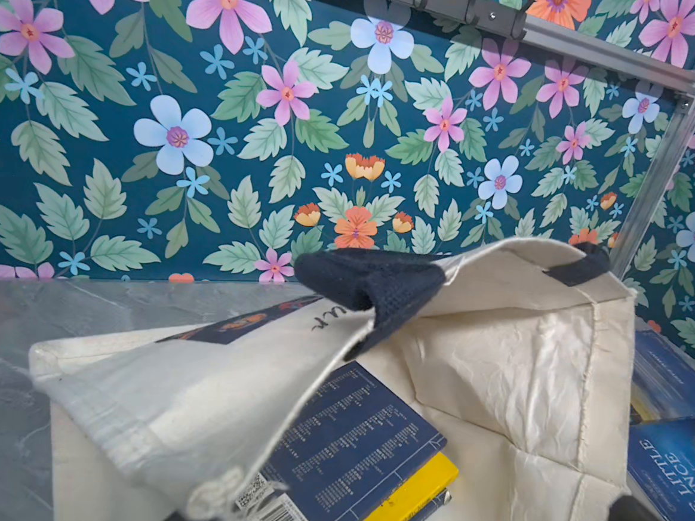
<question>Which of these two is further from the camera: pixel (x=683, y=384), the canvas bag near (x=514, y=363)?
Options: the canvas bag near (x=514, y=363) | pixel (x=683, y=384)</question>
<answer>pixel (x=683, y=384)</answer>
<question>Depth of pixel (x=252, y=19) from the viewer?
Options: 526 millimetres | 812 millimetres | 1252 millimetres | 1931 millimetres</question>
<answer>526 millimetres</answer>
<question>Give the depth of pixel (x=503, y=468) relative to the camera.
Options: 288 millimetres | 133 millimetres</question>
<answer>288 millimetres</answer>
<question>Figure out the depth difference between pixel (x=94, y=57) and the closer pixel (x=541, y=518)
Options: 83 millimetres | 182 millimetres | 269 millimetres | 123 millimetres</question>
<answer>269 millimetres</answer>
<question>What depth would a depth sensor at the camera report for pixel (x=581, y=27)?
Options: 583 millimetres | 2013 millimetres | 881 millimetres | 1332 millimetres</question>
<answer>583 millimetres</answer>
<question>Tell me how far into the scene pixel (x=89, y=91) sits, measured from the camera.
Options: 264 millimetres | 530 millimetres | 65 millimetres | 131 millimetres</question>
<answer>530 millimetres</answer>
